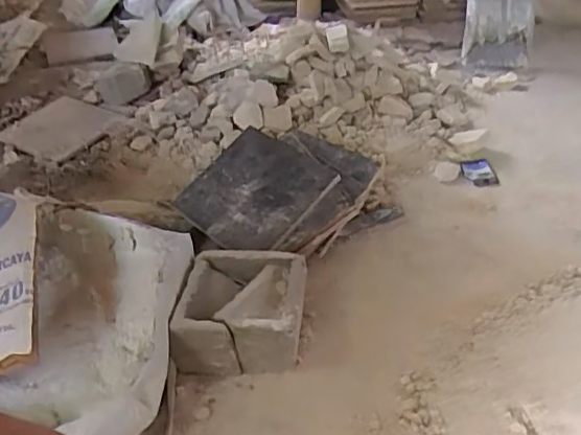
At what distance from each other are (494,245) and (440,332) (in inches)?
11.47

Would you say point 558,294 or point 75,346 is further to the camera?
point 558,294

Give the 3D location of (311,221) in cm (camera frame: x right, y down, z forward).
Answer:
(4.0, 0.7, 109.1)

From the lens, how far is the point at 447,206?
131.0 cm

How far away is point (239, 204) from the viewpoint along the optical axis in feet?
3.714

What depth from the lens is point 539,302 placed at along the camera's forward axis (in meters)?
1.041

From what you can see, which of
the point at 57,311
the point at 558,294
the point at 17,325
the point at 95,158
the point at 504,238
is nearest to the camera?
the point at 17,325

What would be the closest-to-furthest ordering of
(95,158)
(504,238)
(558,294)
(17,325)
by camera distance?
1. (17,325)
2. (558,294)
3. (504,238)
4. (95,158)

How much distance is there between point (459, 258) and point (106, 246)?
0.664 m

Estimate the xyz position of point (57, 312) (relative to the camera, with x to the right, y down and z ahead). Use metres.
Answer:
(-0.375, 0.152, 0.953)

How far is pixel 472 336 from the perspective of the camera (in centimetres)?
98.8

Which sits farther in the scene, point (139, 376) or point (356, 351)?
point (356, 351)

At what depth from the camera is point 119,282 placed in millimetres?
971

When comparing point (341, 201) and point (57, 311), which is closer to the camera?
point (57, 311)

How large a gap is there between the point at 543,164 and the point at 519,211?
0.228 m

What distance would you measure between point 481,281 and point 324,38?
3.081 ft

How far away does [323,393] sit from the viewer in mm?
911

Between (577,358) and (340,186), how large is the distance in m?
0.505

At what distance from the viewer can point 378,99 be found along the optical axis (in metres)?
1.584

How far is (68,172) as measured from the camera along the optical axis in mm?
1303

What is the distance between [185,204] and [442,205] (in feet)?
1.844

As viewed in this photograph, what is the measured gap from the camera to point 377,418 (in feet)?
2.851

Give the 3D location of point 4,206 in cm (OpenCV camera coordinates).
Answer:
(-45.9, -1.8, 94.9)
